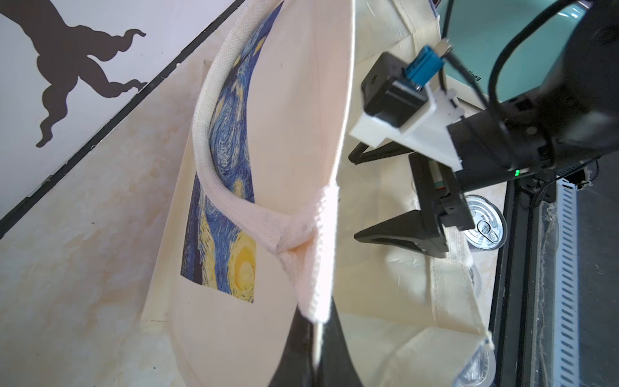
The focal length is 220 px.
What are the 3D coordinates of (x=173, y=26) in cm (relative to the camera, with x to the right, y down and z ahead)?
(-29.7, -32.2, 46.6)

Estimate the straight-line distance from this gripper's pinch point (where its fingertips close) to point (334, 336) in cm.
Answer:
2.9

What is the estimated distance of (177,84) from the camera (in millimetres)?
440

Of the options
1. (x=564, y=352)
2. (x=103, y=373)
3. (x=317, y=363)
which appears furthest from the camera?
(x=564, y=352)

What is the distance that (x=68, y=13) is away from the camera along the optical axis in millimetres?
324

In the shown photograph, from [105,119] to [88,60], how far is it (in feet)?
0.309

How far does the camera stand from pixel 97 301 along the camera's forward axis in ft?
0.969

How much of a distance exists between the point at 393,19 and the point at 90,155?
1.627ft

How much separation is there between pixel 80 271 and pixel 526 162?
0.522m

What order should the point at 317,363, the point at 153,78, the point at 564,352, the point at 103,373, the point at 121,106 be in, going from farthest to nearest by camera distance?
the point at 153,78 > the point at 121,106 > the point at 564,352 > the point at 103,373 > the point at 317,363

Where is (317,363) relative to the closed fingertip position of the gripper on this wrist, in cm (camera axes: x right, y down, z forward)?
(0.2, -0.4, -3.5)

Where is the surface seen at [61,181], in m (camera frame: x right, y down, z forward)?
(-0.405, -0.007, 0.350)

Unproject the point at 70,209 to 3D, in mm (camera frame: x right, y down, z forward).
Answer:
(-373, 35, 335)

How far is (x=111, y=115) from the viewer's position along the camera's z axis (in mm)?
416

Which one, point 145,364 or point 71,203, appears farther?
point 71,203

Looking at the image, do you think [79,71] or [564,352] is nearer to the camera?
[564,352]

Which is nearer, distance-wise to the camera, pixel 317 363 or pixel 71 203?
pixel 317 363

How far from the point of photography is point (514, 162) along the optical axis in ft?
0.516

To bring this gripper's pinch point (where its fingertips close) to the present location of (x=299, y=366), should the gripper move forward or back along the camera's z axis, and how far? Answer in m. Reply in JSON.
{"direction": "back", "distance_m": 0.036}

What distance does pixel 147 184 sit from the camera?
14.19 inches

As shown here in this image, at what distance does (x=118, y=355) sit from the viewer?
10.90 inches

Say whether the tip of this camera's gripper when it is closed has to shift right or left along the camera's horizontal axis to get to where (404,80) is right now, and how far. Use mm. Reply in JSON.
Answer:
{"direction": "right", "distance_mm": 54}

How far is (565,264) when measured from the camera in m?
0.371

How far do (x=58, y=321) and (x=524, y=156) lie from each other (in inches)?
21.01

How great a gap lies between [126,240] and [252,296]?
293 mm

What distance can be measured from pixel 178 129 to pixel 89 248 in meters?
0.218

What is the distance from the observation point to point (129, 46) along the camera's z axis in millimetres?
407
